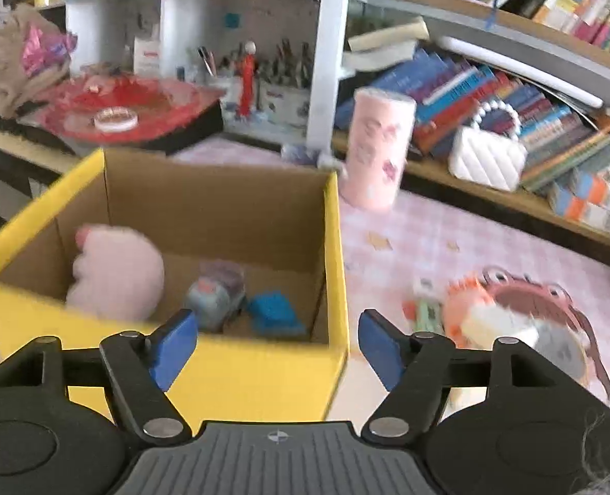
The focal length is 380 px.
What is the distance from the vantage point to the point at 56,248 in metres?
0.276

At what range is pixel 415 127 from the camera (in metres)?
0.645

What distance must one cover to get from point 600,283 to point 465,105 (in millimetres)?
373

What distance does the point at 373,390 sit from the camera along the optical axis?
0.296 metres

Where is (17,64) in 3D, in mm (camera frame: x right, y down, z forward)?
(-781, -496, 741)

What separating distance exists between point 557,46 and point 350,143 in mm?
437

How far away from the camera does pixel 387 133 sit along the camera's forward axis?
482 millimetres

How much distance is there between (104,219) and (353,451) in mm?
384

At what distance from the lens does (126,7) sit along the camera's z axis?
3.088 ft

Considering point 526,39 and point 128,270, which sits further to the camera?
point 526,39

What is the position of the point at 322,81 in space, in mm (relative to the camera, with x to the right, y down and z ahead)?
(32, -272, 591)

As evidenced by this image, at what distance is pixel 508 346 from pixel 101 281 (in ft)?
0.903

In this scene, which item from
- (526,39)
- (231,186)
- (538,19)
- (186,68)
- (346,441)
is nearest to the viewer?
(346,441)

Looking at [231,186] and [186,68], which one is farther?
[186,68]

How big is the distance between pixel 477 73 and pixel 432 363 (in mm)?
630

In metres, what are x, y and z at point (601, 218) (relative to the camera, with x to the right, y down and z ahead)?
(0.521, -0.040, 0.521)

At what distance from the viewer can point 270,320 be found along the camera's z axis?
31.5 cm

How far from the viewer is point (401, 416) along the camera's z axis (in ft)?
0.204

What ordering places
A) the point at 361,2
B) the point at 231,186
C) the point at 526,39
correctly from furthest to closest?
the point at 361,2 → the point at 526,39 → the point at 231,186

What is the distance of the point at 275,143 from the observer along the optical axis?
2.431ft

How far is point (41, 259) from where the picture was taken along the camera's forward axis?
25.5 cm

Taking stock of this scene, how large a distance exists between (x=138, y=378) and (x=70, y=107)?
2.460ft

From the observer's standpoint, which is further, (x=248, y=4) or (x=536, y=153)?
(x=248, y=4)
